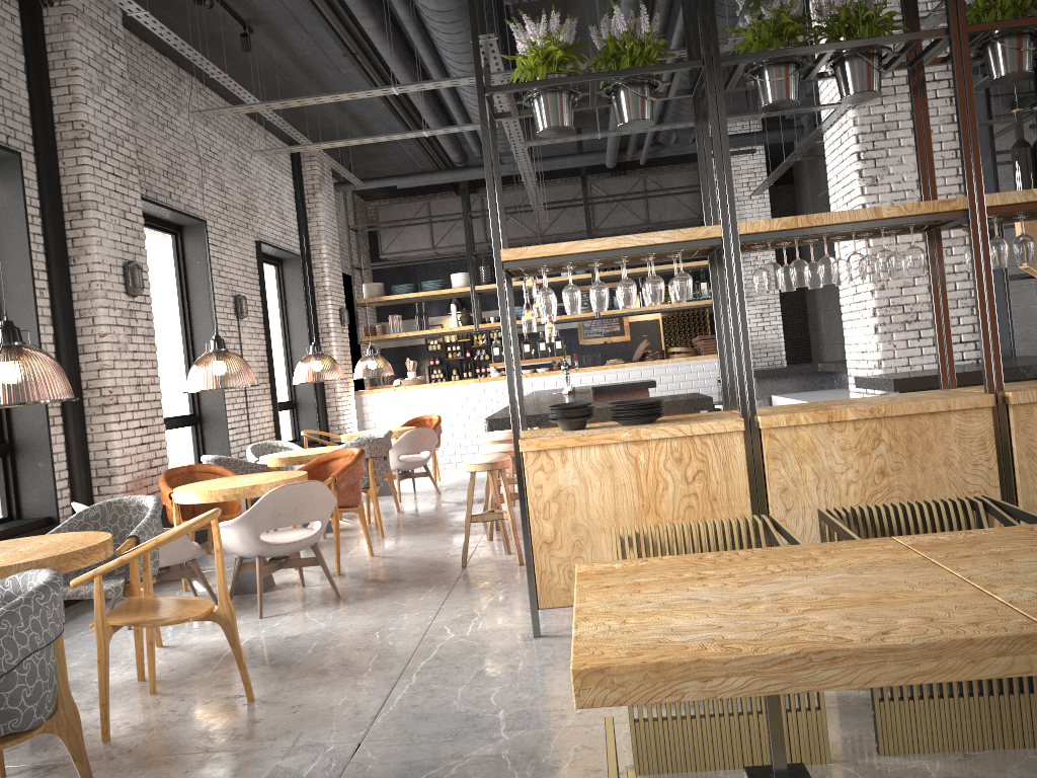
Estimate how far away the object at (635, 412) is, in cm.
489.1
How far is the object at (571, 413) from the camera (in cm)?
493.7
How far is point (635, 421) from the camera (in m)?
4.873
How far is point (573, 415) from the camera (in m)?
4.900
